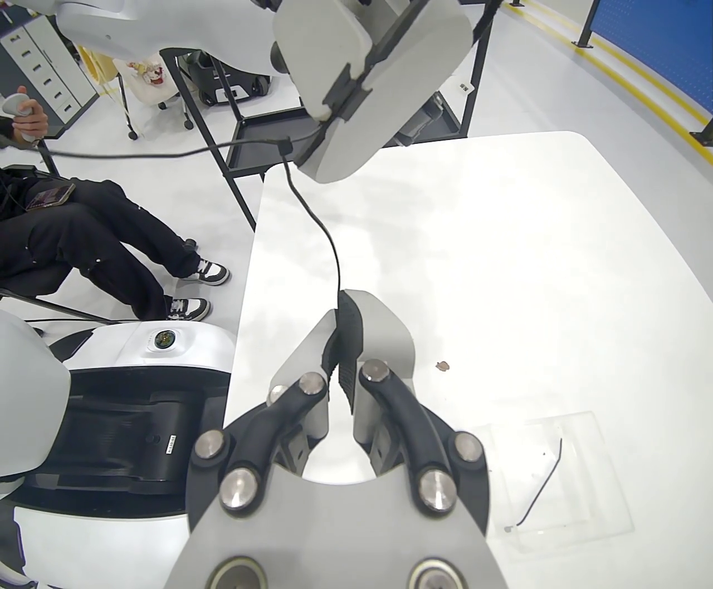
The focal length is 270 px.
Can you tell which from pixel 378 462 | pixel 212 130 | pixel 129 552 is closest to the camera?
pixel 378 462

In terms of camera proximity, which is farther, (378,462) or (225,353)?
(225,353)

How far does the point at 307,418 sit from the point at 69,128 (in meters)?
3.286

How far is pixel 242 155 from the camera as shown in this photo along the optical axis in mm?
807

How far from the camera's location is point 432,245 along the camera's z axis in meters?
0.369

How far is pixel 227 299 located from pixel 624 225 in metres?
1.065

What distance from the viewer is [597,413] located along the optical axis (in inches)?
9.79

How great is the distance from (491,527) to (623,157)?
1820mm

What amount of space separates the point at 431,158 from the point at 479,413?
1.340 feet

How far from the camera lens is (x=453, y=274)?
342 mm

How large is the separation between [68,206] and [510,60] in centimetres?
267.2

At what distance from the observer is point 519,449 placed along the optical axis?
0.244m

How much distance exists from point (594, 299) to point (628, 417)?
13.0 cm

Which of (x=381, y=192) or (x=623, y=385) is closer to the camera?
(x=623, y=385)

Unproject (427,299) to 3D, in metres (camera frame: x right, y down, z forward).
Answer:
(0.100, 0.005, 0.330)

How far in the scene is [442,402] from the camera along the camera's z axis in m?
0.272

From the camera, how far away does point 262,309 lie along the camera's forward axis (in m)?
0.350

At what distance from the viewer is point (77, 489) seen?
52.5 cm

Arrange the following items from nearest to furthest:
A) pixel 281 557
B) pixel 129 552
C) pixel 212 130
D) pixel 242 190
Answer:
pixel 281 557 → pixel 129 552 → pixel 242 190 → pixel 212 130

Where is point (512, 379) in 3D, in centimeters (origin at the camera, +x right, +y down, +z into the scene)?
(17.4, 8.5, 27.4)

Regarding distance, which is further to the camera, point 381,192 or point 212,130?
point 212,130

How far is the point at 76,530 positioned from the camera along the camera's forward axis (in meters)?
0.434

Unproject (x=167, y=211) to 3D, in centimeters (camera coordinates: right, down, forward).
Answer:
(-85.7, -41.3, 129.0)
